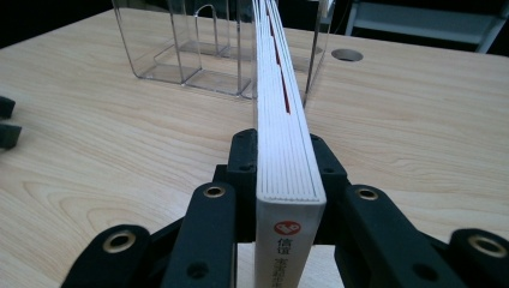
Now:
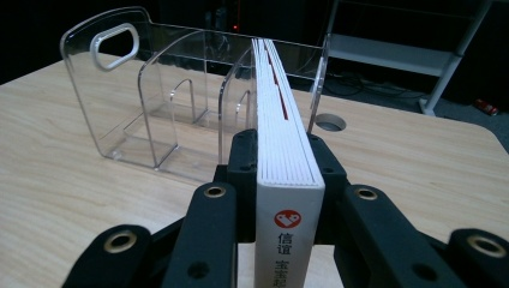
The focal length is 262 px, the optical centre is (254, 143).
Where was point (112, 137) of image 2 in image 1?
[144, 62]
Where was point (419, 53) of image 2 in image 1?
[456, 19]
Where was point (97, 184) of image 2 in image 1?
[133, 95]
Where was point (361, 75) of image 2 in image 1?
hidden
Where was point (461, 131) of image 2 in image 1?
[486, 61]
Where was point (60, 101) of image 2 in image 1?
[99, 42]
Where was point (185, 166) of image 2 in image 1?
[208, 84]
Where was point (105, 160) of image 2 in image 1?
[138, 80]
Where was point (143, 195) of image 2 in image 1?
[171, 102]
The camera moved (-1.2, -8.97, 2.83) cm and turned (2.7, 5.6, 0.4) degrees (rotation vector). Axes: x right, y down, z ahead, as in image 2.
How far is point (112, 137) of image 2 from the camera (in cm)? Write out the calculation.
Same point in image 1: (144, 62)
Lens distortion: small
With the camera's turn undone = (144, 62) rotated by (-2.7, -5.6, -0.4) degrees = (114, 73)
Disparity in y = 73 - 137 = -64 px
Pixels from centre = 73 - 143 = -70 px
Depth = (focal length * move down - pixels from centre * move ahead) / disparity = (262 * (-8.97) - (-70) * 2.83) / (-64) = (-2350.14 - (-198.1)) / (-64) = -2152.04 / (-64) = 33.6 cm
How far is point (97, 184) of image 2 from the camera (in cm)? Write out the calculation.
Same point in image 1: (133, 95)
Lens distortion: small
With the camera's turn undone = (133, 95) rotated by (-2.7, -5.6, -0.4) degrees = (101, 106)
Disparity in y = 106 - 184 = -78 px
Pixels from centre = 106 - 143 = -37 px
Depth = (focal length * move down - pixels from centre * move ahead) / disparity = (262 * (-8.97) - (-37) * 2.83) / (-78) = (-2350.14 - (-104.71)) / (-78) = -2245.43 / (-78) = 28.8 cm
